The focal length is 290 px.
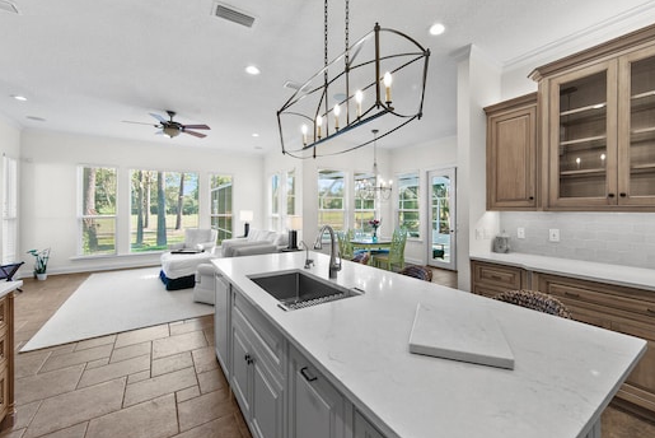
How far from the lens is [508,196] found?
2.61 metres

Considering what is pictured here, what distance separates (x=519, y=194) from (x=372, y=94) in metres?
2.61

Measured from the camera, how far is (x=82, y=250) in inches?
265

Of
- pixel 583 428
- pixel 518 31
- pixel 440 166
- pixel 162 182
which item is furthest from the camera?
pixel 162 182

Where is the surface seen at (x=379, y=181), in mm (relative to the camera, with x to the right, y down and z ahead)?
(1351, -936, 7234)

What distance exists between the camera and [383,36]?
101 inches

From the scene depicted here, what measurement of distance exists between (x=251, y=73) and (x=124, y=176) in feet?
16.8

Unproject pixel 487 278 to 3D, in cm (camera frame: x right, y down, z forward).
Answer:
(147, 54, 255)

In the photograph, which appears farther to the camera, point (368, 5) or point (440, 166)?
point (440, 166)

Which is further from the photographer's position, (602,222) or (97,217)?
(97,217)

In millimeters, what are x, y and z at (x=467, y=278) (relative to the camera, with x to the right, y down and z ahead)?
(1356, 566, 2711)

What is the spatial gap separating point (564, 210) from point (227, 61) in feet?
11.5

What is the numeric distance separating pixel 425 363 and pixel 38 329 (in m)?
4.52

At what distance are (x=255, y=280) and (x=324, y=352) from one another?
1.24 m

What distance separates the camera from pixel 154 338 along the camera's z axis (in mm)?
3307

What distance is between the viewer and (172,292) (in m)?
5.00

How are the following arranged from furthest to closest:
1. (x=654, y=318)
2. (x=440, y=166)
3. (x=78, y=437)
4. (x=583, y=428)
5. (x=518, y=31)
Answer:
1. (x=440, y=166)
2. (x=518, y=31)
3. (x=78, y=437)
4. (x=654, y=318)
5. (x=583, y=428)

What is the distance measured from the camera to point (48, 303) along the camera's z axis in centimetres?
457

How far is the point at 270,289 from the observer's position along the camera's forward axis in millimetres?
2225

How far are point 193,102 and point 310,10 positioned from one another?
9.16 feet

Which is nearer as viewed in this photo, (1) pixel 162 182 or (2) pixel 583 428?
(2) pixel 583 428

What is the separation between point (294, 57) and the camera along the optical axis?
3048mm

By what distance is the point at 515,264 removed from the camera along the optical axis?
7.55 feet
